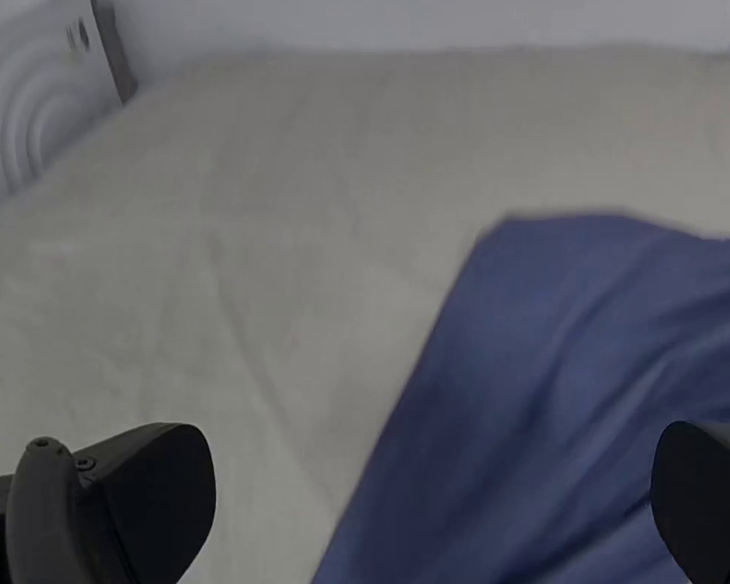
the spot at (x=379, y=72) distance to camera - 78cm
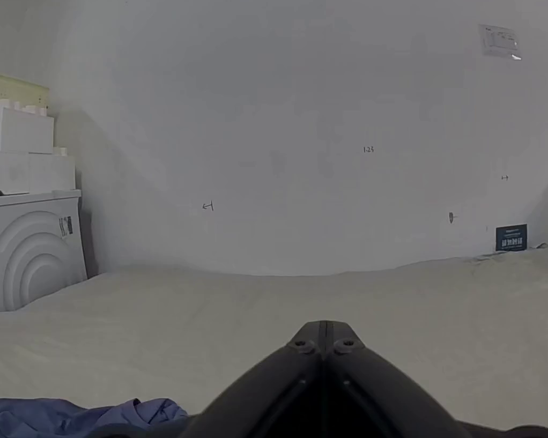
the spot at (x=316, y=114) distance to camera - 111cm
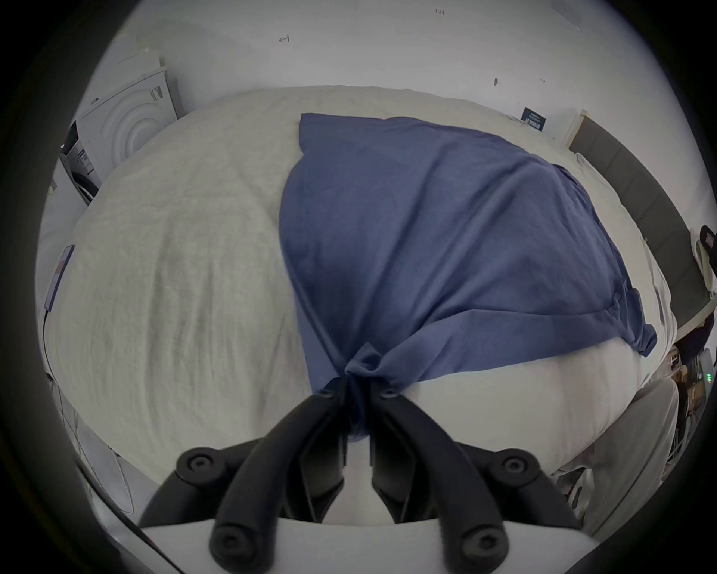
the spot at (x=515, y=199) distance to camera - 22cm
